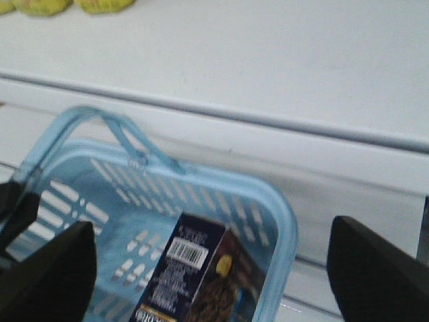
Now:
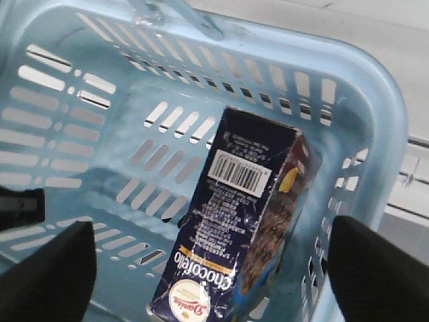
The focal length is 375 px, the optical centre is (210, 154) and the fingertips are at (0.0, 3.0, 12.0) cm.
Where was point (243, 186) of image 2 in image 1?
[189, 260]
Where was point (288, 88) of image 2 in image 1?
[232, 213]
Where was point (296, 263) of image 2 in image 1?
out of view
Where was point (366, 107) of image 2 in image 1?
[274, 222]
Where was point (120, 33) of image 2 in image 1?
[118, 174]
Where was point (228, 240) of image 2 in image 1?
[175, 298]
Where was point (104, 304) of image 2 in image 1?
out of view
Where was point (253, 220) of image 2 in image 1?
[194, 286]
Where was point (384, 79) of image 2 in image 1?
[281, 201]
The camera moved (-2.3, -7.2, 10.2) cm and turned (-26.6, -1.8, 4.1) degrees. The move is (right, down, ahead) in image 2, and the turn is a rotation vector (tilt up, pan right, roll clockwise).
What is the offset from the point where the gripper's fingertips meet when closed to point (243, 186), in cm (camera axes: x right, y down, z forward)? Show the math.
In image 1: (189, 260)
Lens distortion: small
Without the rotation = (189, 260) rotated by (26.6, 1.8, -4.1) degrees = (203, 83)
Disparity in y = 83 - 186 = -103 px
Pixels from centre = 83 - 154 = -71 px
Depth = (focal length × move down - pixels from centre × move ahead) / disparity = (375 × (-7.2) - (-71) × 10.2) / (-103) = (-2700 - (-724.2)) / (-103) = -1975.8 / (-103) = 19.2 cm
Right of the camera = (x - centre x) × depth / focal length = (243 - 210) × 19.2 / 375 = 1.7 cm
Down from the camera = (y - centre y) × depth / focal length = (186 - 154) × 19.2 / 375 = 1.6 cm
Offset = (right, down, depth) - fingertips = (1.7, 1.6, 19.2) - (0.0, 3.0, 12.0) = (1.7, -1.4, 7.2) cm
Would closing now pinch that exact spot? no
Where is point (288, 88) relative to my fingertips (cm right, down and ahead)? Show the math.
In image 1: (232, 213)
Lens distortion: small
Without the rotation = (232, 213) rotated by (26.6, 1.8, -4.1) degrees = (243, 32)
Disparity in y = 32 - 88 = -56 px
Pixels from centre = 32 - 154 = -122 px
Depth = (focal length × move down - pixels from centre × move ahead) / disparity = (375 × (-7.2) - (-122) × 10.2) / (-56) = (-2700 - (-1244.4)) / (-56) = -1455.6 / (-56) = 26.0 cm
Right of the camera = (x - centre x) × depth / focal length = (288 - 210) × 26.0 / 375 = 5.4 cm
Down from the camera = (y - centre y) × depth / focal length = (88 - 154) × 26.0 / 375 = -4.6 cm
Offset = (right, down, depth) - fingertips = (5.4, -4.6, 26.0) - (0.0, 3.0, 12.0) = (5.4, -7.6, 14.0) cm
Would closing now pinch that exact spot? no
